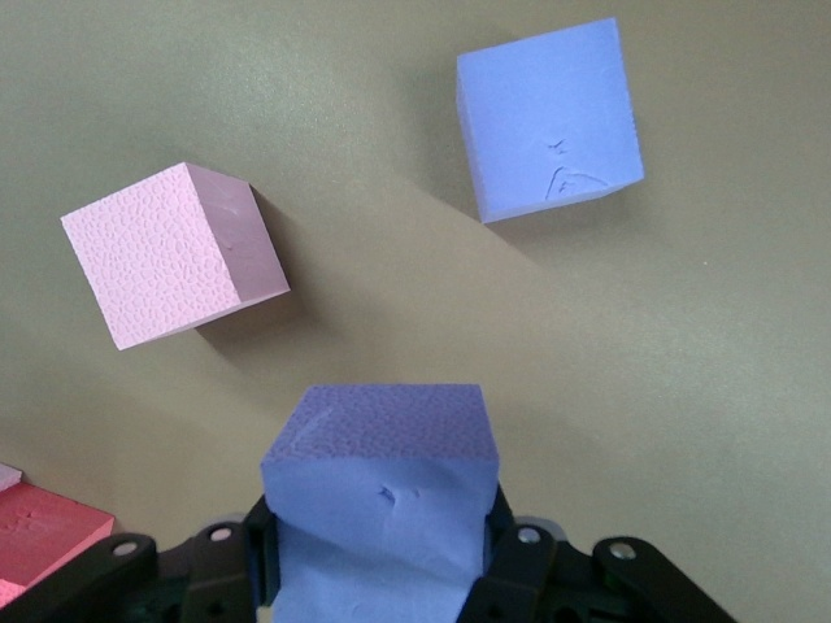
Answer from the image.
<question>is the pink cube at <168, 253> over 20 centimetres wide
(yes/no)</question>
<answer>No.</answer>
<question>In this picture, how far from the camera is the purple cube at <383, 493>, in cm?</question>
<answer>12.6 centimetres.</answer>
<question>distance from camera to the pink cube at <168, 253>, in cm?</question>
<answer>20.4 centimetres.</answer>
